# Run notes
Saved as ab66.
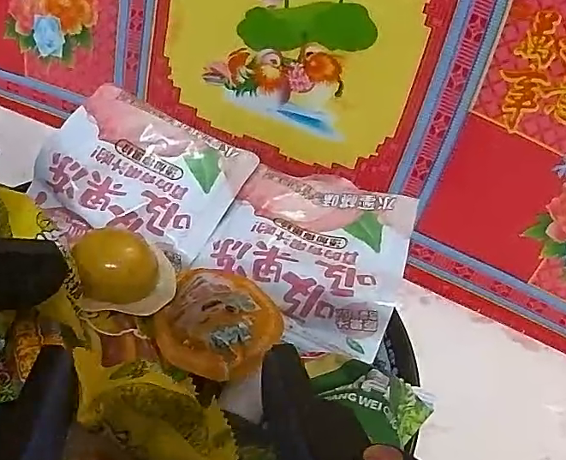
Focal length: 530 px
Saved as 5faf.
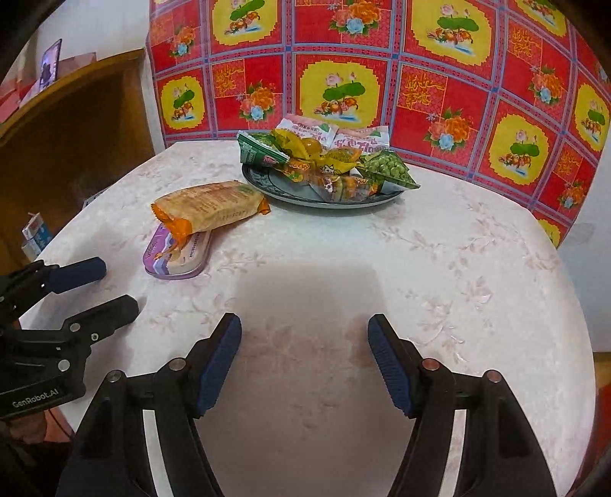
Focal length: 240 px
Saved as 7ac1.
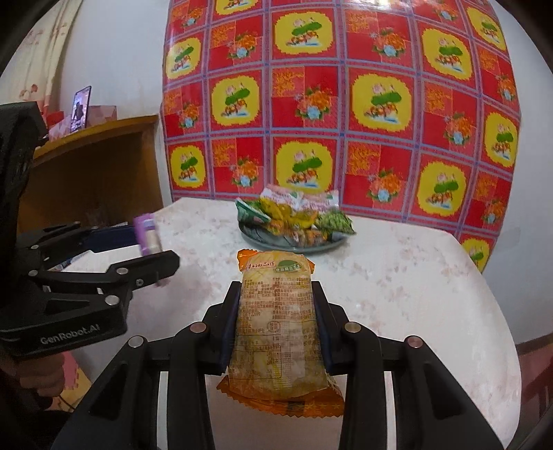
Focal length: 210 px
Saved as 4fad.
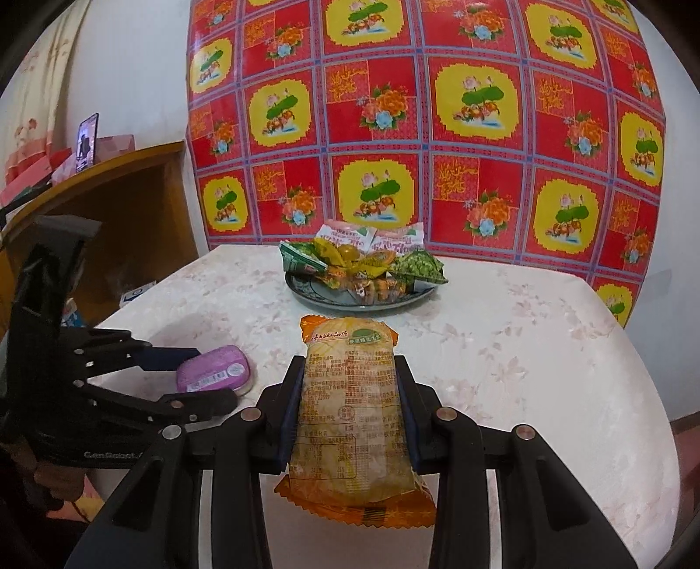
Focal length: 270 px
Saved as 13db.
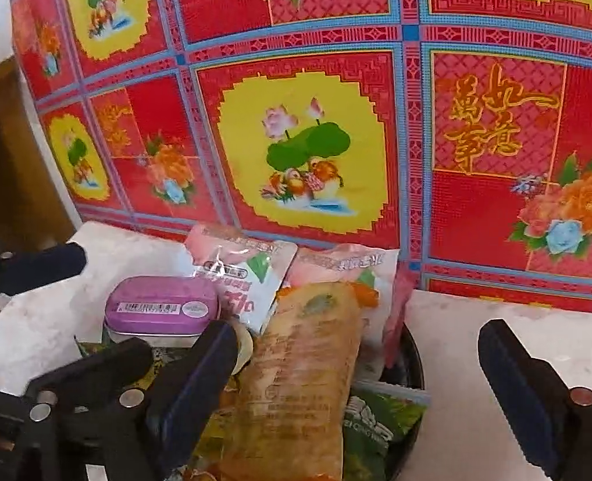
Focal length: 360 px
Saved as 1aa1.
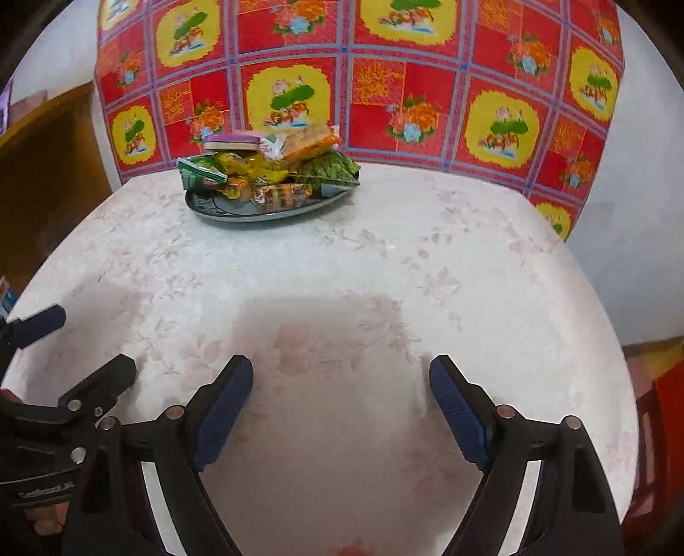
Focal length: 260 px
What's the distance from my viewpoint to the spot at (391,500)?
7.8 cm

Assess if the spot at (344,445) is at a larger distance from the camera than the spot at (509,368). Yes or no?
no

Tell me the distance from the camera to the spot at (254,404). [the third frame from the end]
16.4 cm

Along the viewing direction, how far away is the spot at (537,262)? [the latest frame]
17.7 cm

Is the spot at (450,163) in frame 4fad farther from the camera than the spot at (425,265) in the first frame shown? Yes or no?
yes

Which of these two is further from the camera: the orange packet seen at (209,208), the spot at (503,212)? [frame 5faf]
the spot at (503,212)

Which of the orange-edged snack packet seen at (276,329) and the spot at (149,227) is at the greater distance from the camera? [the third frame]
the spot at (149,227)

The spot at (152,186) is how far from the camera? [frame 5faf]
24.2 cm

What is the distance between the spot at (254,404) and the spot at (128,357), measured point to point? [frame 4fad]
10.4 cm

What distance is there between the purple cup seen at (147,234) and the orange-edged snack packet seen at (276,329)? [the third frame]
12.4 cm

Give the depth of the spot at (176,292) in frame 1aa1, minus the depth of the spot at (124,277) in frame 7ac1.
6.0 cm

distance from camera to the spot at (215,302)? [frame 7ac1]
19.9 cm

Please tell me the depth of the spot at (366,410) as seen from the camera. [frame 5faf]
9.2 cm

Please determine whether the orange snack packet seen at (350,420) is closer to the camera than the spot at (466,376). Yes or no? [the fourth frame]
yes

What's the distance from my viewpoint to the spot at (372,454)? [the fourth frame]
7.4 cm

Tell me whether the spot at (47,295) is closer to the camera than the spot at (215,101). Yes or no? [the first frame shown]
yes

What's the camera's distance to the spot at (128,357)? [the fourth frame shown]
14.4 cm

